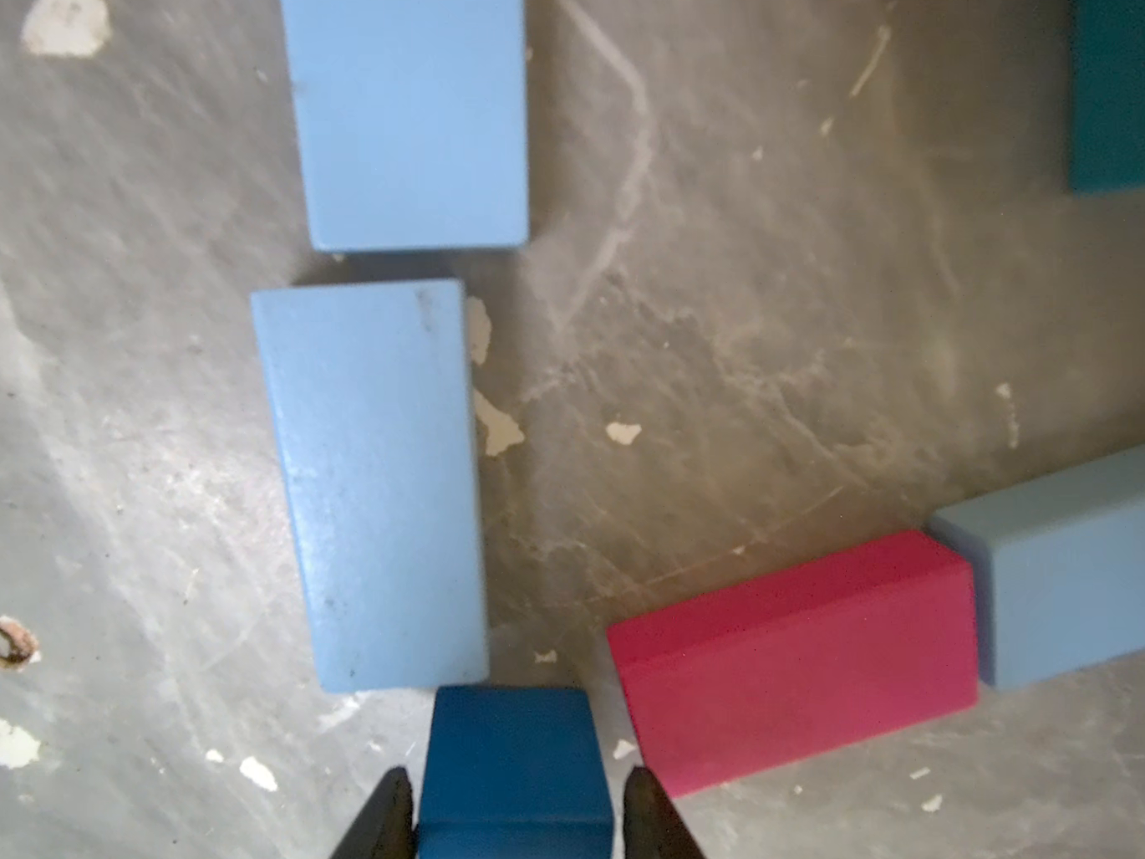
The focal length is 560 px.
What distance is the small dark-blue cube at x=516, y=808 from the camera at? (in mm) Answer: 84
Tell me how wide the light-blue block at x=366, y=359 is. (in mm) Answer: 28
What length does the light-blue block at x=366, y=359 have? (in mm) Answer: 58
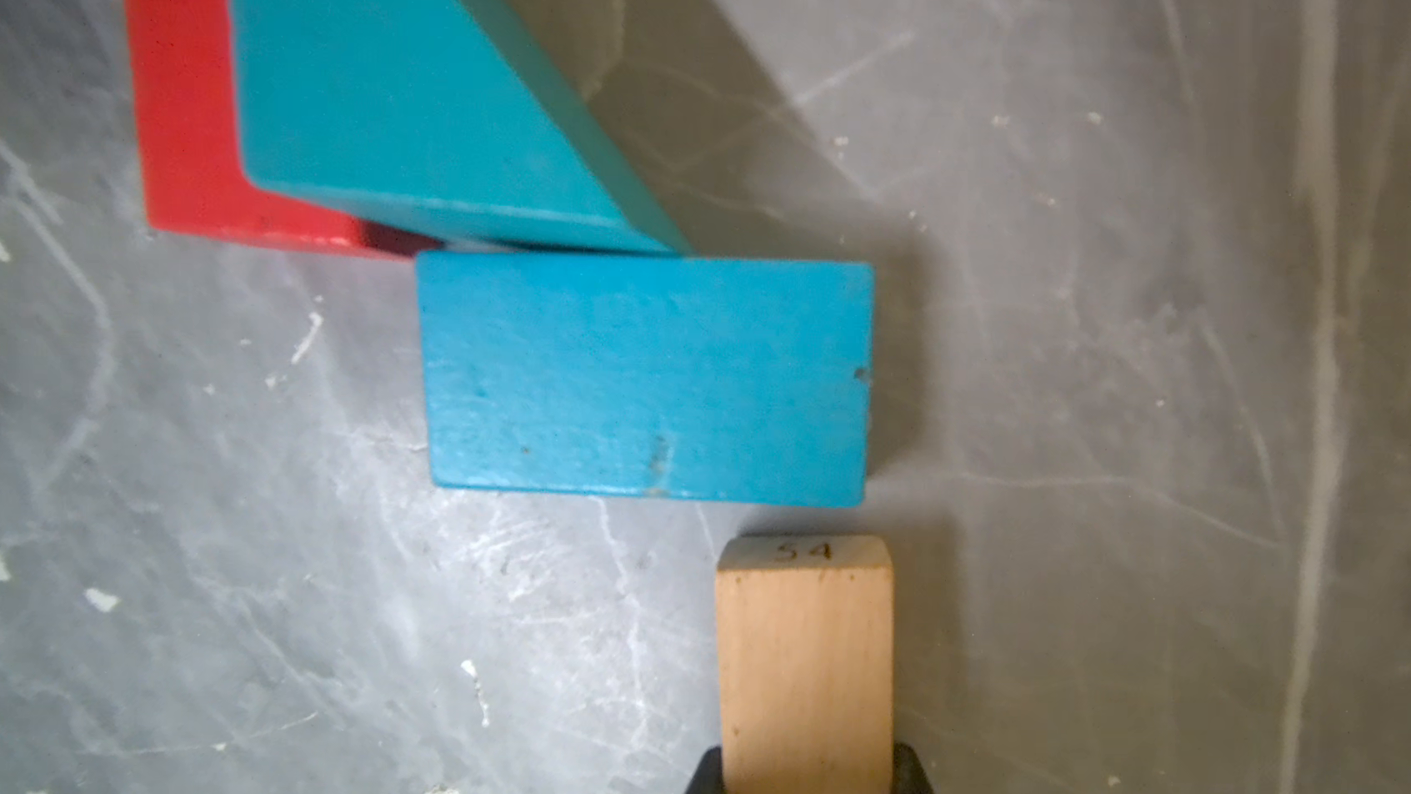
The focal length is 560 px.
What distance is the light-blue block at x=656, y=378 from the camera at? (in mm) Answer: 72
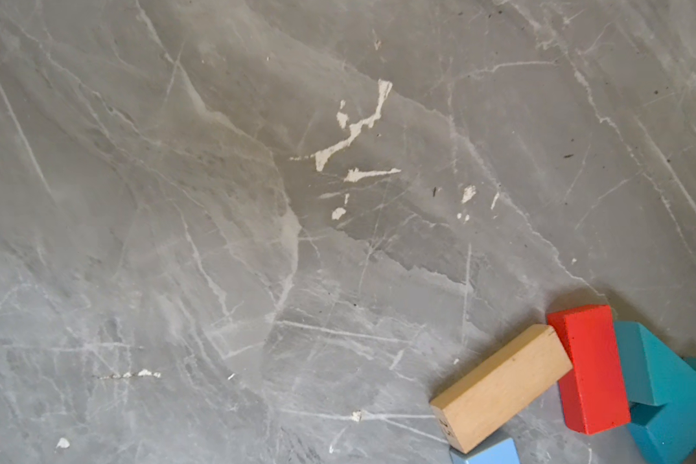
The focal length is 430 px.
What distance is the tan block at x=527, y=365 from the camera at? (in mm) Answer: 222
